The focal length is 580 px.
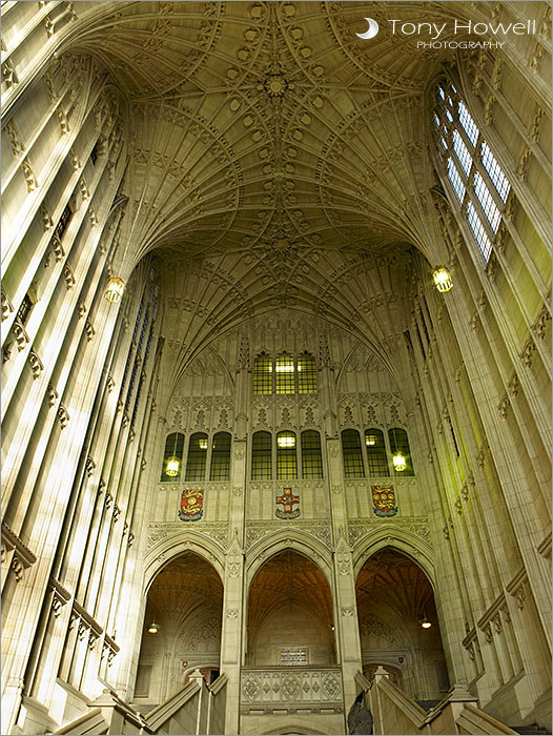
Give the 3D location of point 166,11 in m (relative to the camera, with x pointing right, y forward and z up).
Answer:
(-3.40, 18.06, 11.06)

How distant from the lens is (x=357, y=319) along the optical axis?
93.1ft

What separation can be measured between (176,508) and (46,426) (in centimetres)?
1001

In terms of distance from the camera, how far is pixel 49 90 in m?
15.1

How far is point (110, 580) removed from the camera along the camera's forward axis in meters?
19.2

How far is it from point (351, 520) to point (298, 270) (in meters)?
12.4

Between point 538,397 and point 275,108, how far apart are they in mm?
15076

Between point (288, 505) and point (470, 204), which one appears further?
point (288, 505)

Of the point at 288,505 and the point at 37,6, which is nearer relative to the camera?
the point at 37,6

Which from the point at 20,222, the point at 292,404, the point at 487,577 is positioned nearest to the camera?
the point at 20,222

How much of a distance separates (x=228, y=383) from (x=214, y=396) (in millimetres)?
981

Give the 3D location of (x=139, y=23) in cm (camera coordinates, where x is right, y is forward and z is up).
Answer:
(-429, 1822, 1076)

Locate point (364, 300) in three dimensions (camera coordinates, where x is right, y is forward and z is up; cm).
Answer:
(425, 2822, 328)

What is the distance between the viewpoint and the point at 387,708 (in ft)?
46.2

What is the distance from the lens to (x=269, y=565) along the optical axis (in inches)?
1017

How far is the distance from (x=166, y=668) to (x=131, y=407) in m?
13.1

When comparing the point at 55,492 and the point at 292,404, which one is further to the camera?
the point at 292,404

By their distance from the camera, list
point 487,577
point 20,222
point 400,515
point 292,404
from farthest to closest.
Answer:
point 292,404
point 400,515
point 487,577
point 20,222

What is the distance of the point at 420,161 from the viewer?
22.1 meters

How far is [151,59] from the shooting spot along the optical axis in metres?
20.0

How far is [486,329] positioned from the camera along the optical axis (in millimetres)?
16844

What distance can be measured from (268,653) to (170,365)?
14157 mm

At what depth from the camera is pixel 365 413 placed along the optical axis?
2633 cm
